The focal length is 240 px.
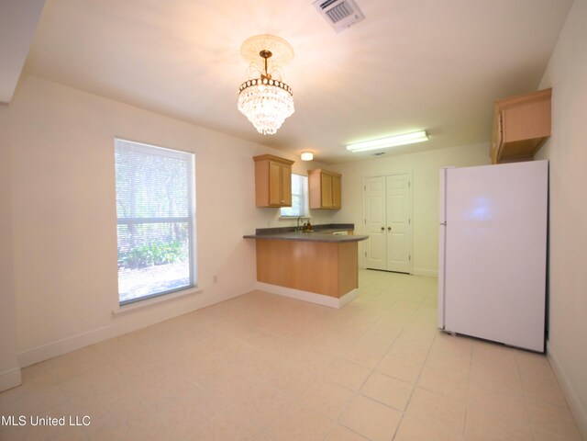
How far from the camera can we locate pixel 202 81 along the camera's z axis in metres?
2.29

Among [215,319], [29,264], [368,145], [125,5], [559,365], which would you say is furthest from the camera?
[368,145]

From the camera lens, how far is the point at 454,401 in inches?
64.4

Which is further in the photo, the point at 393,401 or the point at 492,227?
the point at 492,227

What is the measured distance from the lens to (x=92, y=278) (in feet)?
8.15

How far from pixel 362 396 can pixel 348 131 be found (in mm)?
3382

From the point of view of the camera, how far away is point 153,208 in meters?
2.98

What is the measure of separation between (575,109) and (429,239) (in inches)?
146

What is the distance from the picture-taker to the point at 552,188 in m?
2.00

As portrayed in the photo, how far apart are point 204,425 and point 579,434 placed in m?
2.20

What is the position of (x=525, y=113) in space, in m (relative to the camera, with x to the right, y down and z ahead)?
(2.04, -0.94, 2.11)

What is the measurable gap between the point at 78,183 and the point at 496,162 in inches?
191

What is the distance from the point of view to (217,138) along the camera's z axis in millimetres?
3688

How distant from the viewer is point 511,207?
223 cm

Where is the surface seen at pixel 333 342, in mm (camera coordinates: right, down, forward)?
(406, 1237, 2441)

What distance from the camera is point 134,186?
9.23ft

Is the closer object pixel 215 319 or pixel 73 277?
pixel 73 277

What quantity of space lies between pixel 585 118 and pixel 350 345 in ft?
7.75

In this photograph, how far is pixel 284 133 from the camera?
3.83 m

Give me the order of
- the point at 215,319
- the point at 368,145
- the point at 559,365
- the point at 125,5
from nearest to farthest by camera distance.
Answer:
the point at 125,5 → the point at 559,365 → the point at 215,319 → the point at 368,145

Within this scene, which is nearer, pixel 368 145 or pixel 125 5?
pixel 125 5

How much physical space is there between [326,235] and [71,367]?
3.16 metres

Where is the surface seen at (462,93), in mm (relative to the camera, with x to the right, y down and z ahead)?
(1823, -1368, 2584)
